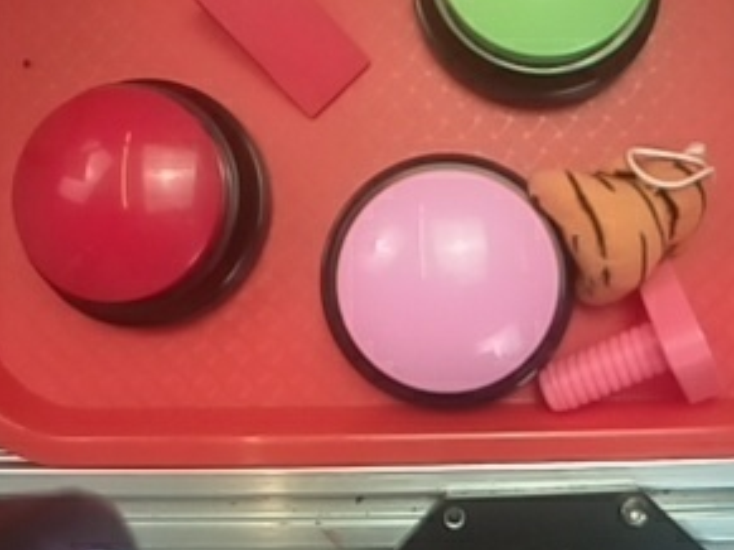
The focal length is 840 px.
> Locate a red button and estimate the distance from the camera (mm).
<129, 193>, 272 mm
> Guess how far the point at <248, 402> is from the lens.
Approx. 297 mm
